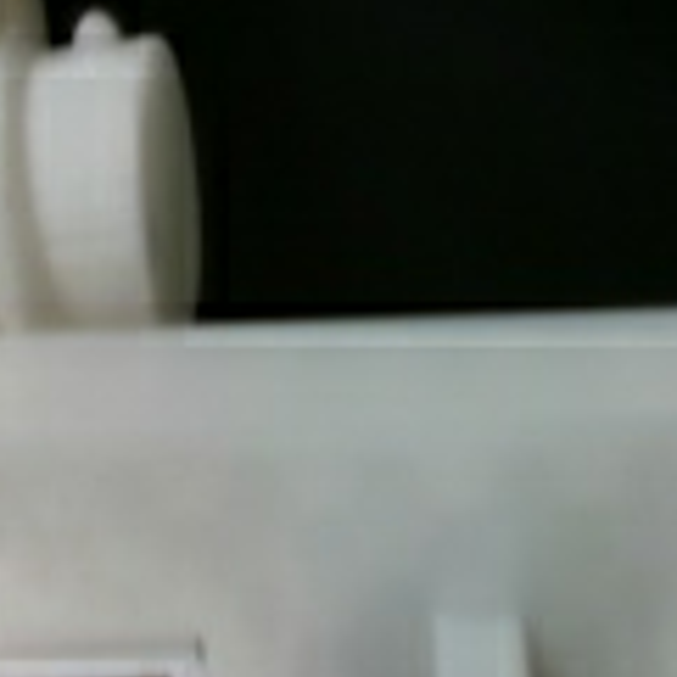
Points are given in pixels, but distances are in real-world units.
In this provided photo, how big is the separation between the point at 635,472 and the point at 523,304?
0.065 m

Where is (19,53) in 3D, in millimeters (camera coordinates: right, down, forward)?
(-34, -17, 100)

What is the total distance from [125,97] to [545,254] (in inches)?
2.45

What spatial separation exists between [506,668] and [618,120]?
2.75 inches

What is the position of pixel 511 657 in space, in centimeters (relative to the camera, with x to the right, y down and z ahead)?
(1.3, 1.4, 6.7)

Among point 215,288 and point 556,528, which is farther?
point 215,288

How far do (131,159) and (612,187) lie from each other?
68mm

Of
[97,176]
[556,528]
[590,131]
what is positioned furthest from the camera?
[590,131]

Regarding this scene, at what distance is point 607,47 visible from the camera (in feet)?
0.395

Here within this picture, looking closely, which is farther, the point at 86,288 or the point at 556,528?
the point at 86,288

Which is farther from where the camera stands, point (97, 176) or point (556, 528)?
point (97, 176)

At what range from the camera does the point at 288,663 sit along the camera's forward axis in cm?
7.1

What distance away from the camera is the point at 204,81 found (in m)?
0.129

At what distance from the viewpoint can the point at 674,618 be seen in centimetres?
6.8

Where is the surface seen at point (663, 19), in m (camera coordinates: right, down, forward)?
(0.045, -0.025, 0.119)

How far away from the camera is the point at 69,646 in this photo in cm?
7.2

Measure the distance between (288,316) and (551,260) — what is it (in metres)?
0.040

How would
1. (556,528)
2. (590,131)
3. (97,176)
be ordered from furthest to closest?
(590,131)
(97,176)
(556,528)

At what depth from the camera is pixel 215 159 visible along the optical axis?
5.16 inches

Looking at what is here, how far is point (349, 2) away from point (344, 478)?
0.215 feet

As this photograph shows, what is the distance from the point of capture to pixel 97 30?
10.0 cm

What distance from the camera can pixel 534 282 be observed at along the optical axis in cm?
12.9

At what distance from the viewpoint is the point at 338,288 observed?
0.133m
